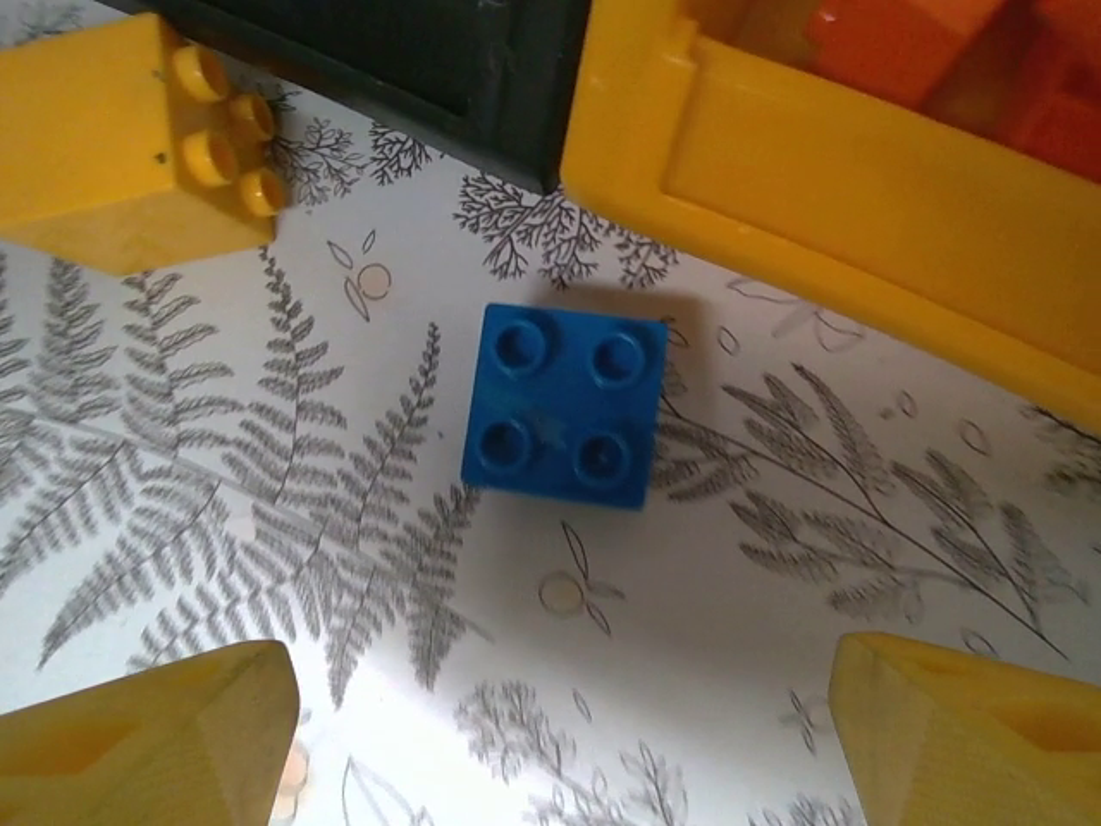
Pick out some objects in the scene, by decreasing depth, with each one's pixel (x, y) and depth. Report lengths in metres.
- yellow toy block: [128, 147], 0.112 m
- blue toy block: [565, 403], 0.112 m
- red toy block: [900, 52], 0.101 m
- red toy block: [1053, 116], 0.099 m
- black plastic tray: [489, 85], 0.097 m
- yellow plastic bin: [972, 252], 0.086 m

